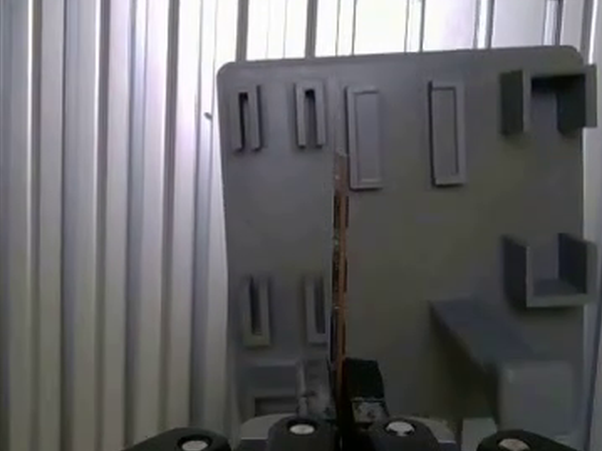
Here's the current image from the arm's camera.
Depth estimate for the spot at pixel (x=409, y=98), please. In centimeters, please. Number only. 37.3
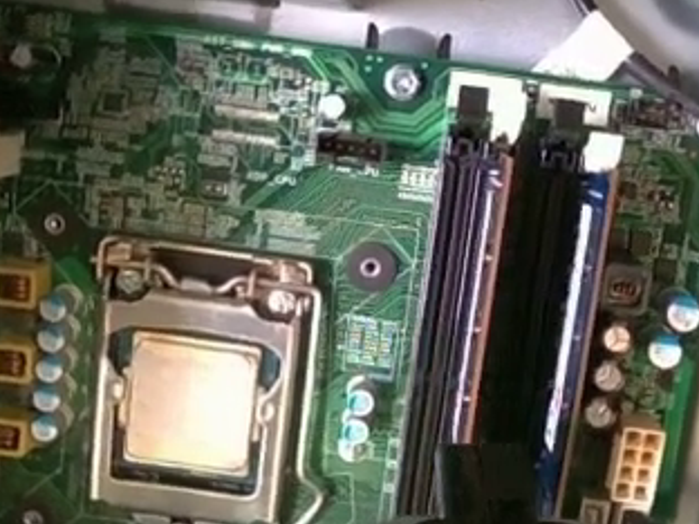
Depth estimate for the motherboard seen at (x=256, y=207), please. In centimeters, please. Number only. 20.9
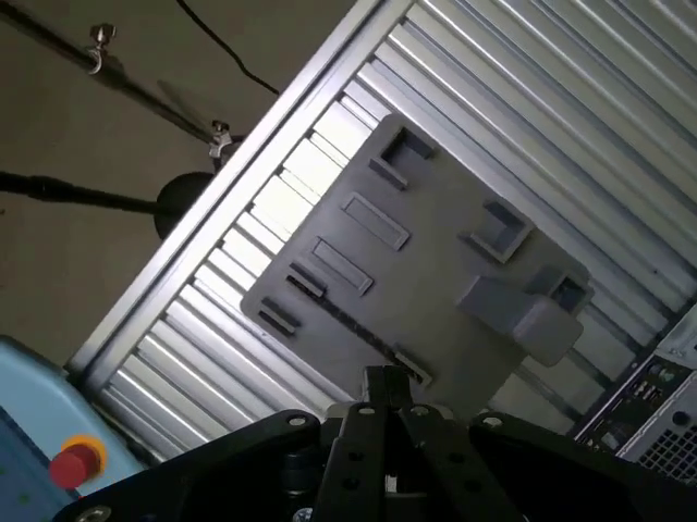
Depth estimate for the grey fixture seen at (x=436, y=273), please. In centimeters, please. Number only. 35.4
